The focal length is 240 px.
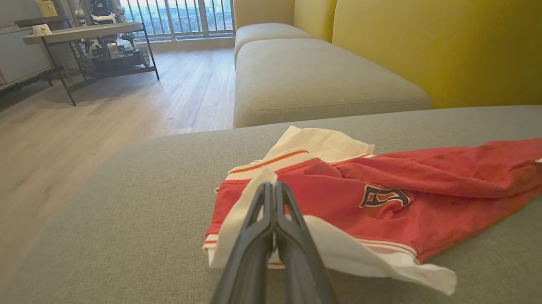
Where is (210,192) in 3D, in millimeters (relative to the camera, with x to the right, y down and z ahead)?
(-73, 50, 288)

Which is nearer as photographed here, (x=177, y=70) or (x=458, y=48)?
(x=458, y=48)

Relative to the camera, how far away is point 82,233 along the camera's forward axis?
10.09 inches

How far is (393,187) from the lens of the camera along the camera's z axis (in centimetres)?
23.8

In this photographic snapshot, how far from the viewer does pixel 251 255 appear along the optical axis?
0.070 meters

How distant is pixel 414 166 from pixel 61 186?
3.941 ft

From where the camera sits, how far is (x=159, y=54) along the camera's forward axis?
10.879ft

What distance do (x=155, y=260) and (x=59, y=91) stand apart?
2.585m

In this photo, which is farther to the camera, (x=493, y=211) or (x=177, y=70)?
(x=177, y=70)

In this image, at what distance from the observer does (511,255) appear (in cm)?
19.8

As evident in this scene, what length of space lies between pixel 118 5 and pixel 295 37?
6.345 ft

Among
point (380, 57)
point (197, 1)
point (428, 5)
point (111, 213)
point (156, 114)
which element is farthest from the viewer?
point (197, 1)

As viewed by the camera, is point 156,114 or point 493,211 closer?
point 493,211

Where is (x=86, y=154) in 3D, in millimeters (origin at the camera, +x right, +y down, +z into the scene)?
(-877, 11, 1133)

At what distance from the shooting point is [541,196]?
25.1 cm

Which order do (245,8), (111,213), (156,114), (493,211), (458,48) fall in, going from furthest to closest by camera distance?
1. (245,8)
2. (156,114)
3. (458,48)
4. (111,213)
5. (493,211)

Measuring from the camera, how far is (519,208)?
23.7cm

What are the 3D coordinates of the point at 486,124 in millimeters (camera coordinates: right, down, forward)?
(380, -50, 414)

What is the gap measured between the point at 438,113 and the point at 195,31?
12.690 ft

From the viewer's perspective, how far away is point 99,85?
2.145 meters

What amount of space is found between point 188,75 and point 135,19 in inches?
78.03

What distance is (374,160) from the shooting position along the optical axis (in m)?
0.260
